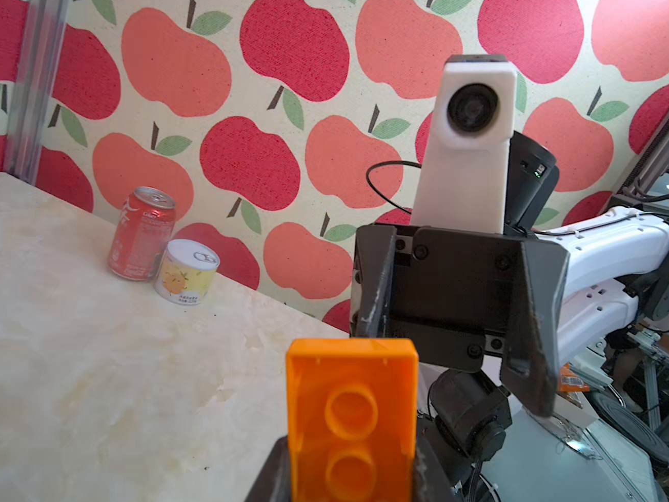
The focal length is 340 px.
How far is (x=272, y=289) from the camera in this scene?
2.350ft

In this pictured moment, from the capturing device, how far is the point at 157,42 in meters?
0.603

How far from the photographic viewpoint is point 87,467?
285 millimetres

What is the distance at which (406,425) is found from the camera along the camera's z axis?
77 millimetres

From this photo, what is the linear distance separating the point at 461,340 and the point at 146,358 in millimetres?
375

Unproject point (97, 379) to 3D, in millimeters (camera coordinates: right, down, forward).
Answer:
(-238, 121, 355)

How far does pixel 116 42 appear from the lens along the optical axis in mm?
607

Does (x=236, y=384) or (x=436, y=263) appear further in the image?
(x=236, y=384)

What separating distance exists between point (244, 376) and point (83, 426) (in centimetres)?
17.3

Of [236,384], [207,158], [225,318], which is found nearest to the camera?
[236,384]

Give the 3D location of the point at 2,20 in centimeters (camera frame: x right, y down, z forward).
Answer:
(-49.9, -32.4, 54.6)

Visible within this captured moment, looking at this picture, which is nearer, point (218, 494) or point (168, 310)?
point (218, 494)

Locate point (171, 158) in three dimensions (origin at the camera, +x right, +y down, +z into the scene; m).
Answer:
(-0.300, -0.160, 0.654)

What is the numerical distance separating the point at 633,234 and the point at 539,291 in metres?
0.289

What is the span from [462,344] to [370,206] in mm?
510

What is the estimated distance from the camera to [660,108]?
1.947 feet

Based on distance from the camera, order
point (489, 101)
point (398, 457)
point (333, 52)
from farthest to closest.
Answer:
point (333, 52)
point (489, 101)
point (398, 457)

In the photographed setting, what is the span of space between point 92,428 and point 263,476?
0.324 m

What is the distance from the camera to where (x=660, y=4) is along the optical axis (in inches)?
21.66

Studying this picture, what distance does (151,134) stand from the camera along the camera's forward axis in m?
0.644

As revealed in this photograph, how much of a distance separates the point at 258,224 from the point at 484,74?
58.5 centimetres

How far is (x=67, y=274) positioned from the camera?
1.521 feet

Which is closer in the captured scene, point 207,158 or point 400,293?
point 400,293
